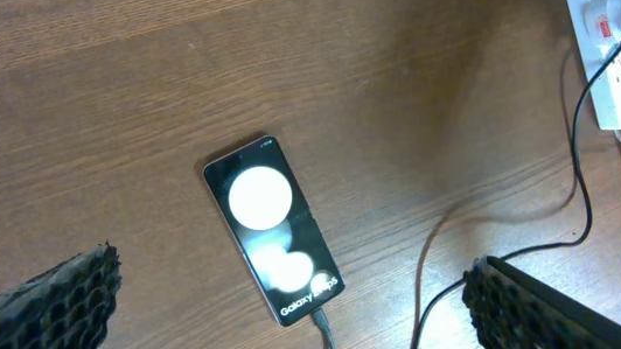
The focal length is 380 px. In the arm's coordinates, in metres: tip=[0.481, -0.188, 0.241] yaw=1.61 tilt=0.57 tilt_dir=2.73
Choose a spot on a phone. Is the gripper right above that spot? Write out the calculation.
Phone: pixel (249, 178)
Spot straight below the gripper: (223, 192)
Error right in the image ~ 0.021 m
Error up in the image ~ 0.012 m
Image right, in the arm's axes = (cos(yaw), sin(yaw)) = (cos(1.61), sin(1.61)) = (-0.039, 0.999)
Image up, in the arm's axes = (-sin(yaw), cos(yaw)) = (-0.999, -0.039)
Move = error right * image right + error up * image up = 0.021 * (-0.039, 0.999) + 0.012 * (-0.999, -0.039) = (-0.013, 0.021) m
Goal = tip + move = (0.481, -0.188) + (-0.013, 0.021) = (0.468, -0.167) m
Length of the move = sqrt((-0.013)**2 + 0.021**2) = 0.025 m
Lined up (within 0.02 m)? 0.025 >= 0.02, so no
